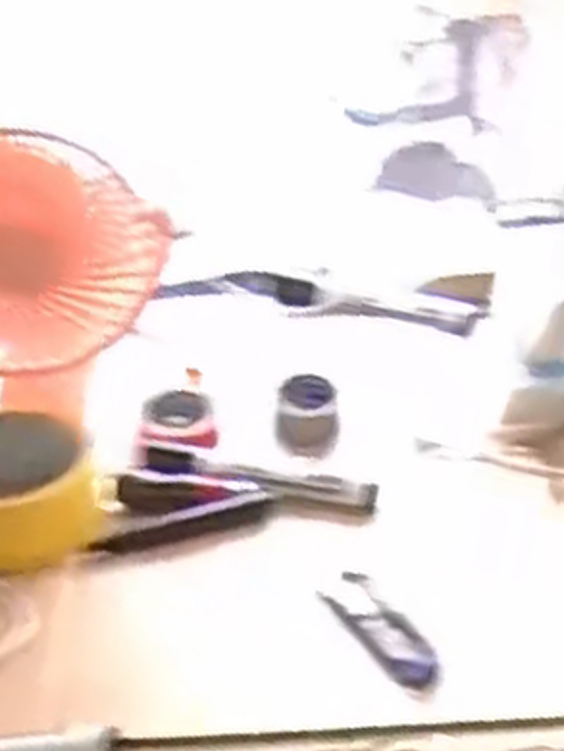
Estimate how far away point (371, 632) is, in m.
0.621
